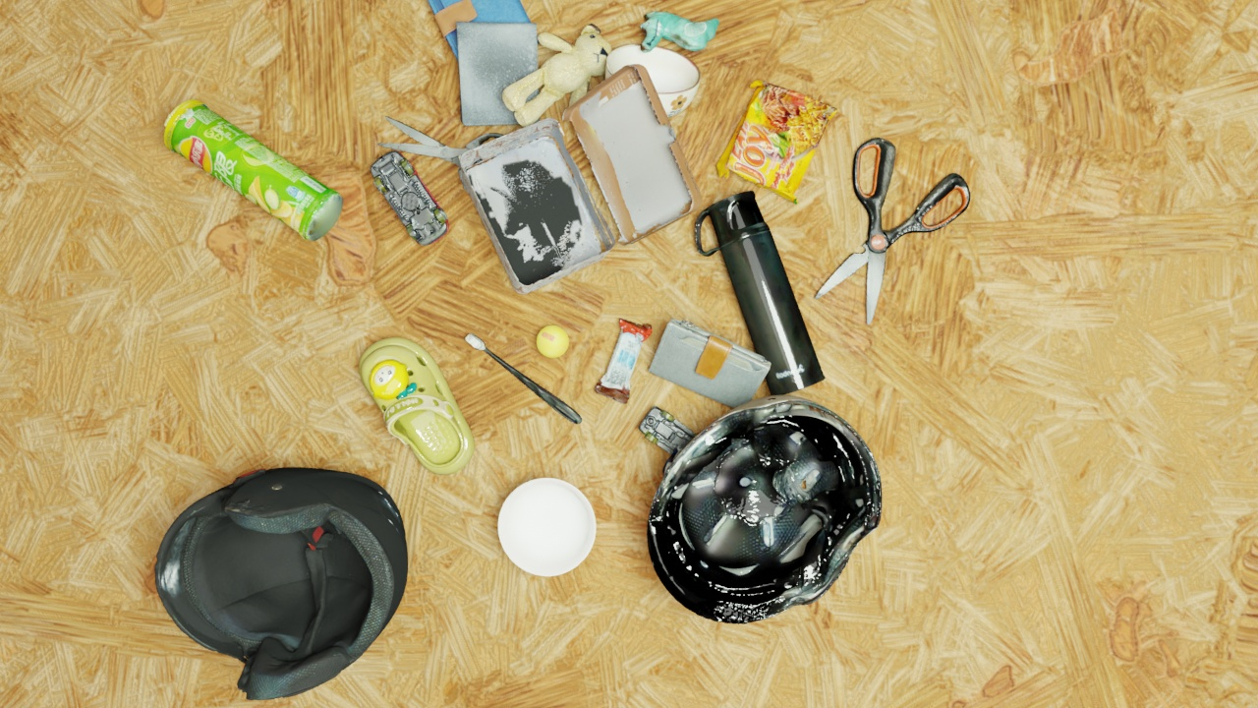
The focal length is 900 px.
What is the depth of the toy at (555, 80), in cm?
107.8
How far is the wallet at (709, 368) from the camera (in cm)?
107.8
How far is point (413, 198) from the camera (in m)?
1.092
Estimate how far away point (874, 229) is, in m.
1.088
